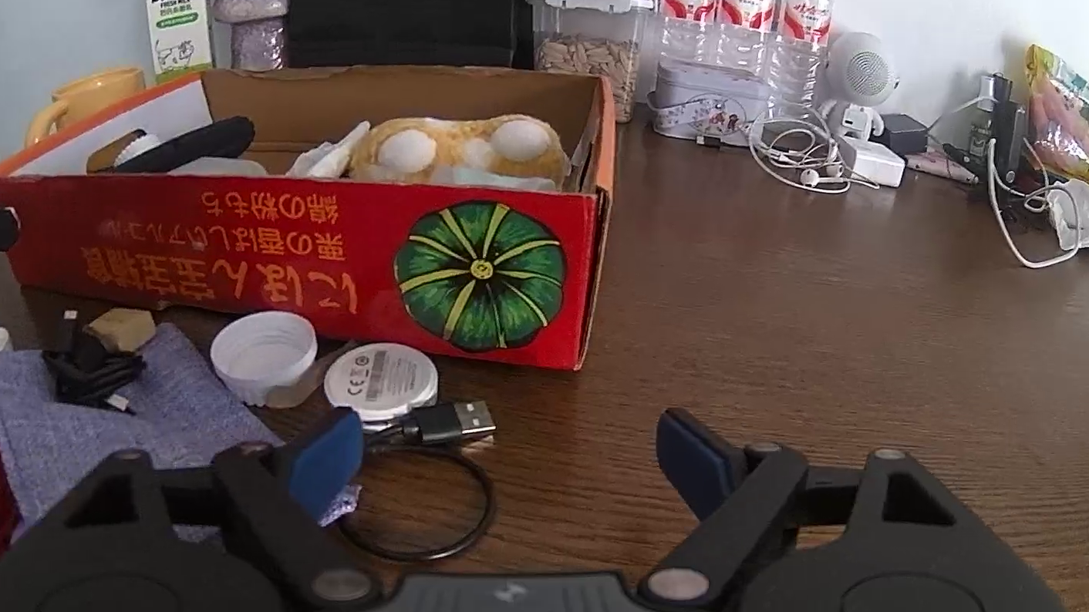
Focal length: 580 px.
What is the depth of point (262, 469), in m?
0.081
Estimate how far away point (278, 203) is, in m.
0.191
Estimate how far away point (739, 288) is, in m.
0.281
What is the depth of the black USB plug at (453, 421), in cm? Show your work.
Physical span ~ 3.2 cm
Opposite edges: (400, 431), (491, 414)
Span in pixels = sqrt((491 - 400)**2 + (431 - 414)**2) = 93 px
Depth = focal length * physical span / span in pixels = 580 * 3.2 / 93 = 20.0 cm
